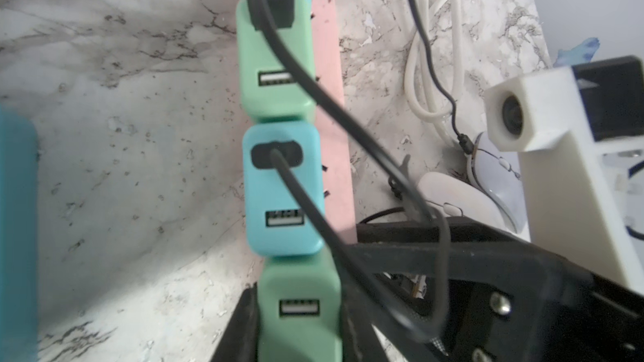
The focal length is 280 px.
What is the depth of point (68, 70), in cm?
12.0
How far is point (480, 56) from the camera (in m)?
0.302
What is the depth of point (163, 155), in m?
0.134
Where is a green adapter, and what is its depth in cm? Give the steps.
Position in the image: (300, 342)
Edge pixels: (260, 315), (339, 314)
Size in the image = √((339 − 260)² + (315 − 314)²) = 79 px
True size ≈ 2.1 cm
Depth = focal length × true size ÷ size in the image = 280 × 2.1 ÷ 79 = 7.4 cm
